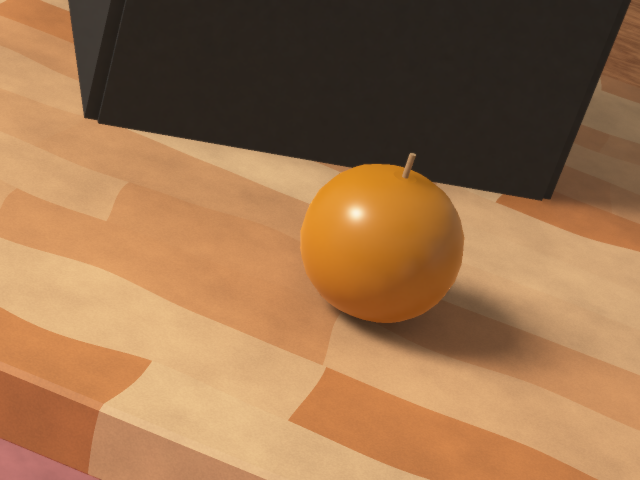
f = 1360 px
> Where along the depth axis is the spot at (590, 57), counting from the camera?
27.0 in
> How far into the scene is the spot at (253, 10), counting from the camera?
25.1 in
> The spot at (182, 59) is how far from the camera?
25.3 in
